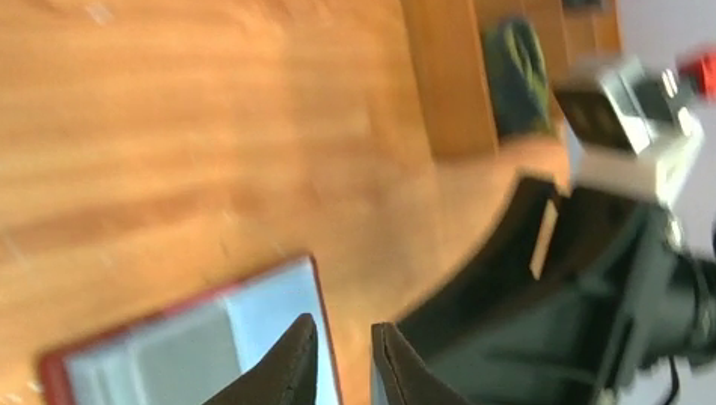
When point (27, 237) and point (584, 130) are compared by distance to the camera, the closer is point (27, 237).
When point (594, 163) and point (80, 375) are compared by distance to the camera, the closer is point (80, 375).
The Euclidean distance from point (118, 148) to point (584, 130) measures 212 mm.
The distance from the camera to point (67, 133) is 258 mm.
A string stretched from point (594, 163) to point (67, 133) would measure 232 mm.
